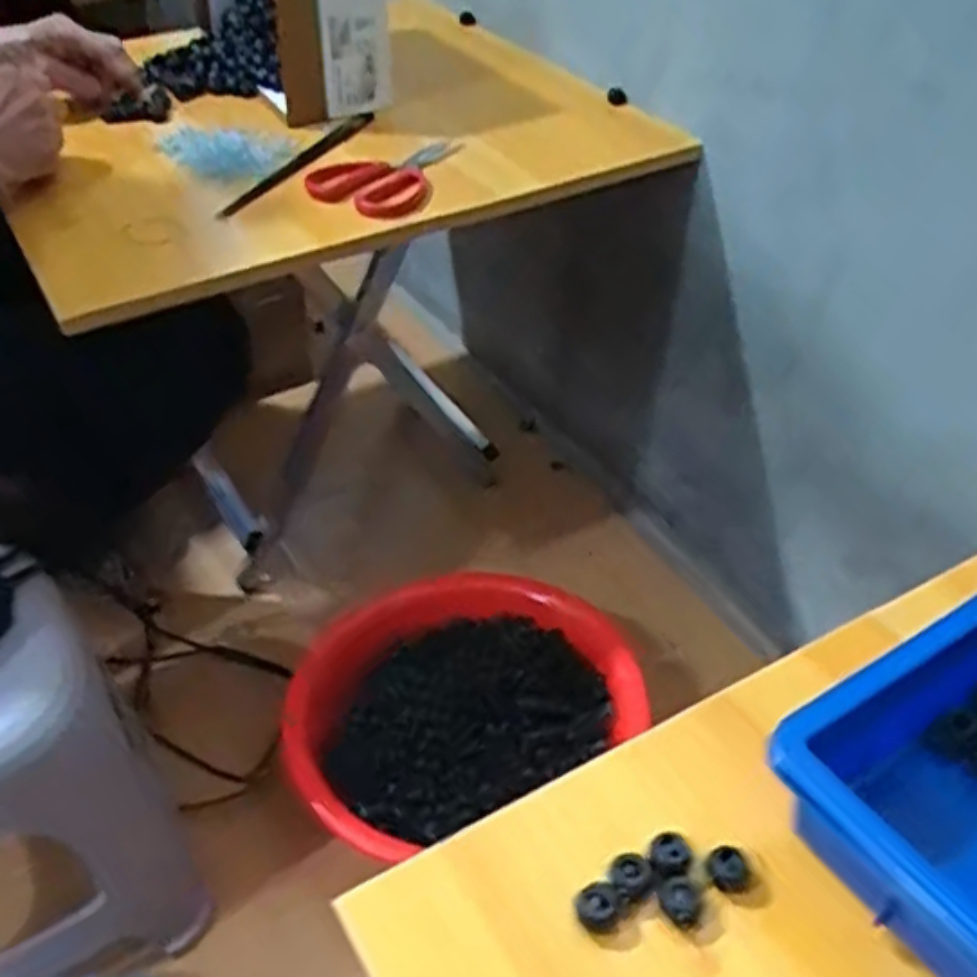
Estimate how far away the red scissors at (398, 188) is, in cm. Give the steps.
Edge pixels: (304, 184), (459, 149)
Physical span across the view: about 13.9 cm
Span in pixels = sqrt((459 - 304)^2 + (184 - 149)^2) = 159 px
Focal length: about 1010 px
Depth = focal length * physical span / span in pixels = 1010 * 13.9 / 159 = 88.3 cm
